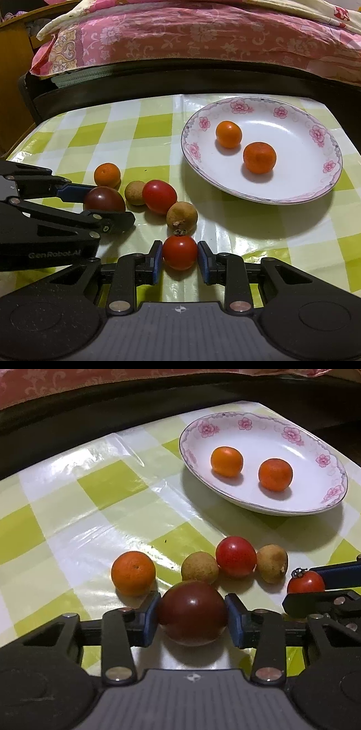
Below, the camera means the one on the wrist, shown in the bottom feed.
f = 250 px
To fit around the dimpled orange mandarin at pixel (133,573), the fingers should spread 3.0 centimetres.
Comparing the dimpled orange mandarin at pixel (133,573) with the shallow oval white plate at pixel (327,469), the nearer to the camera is the dimpled orange mandarin.
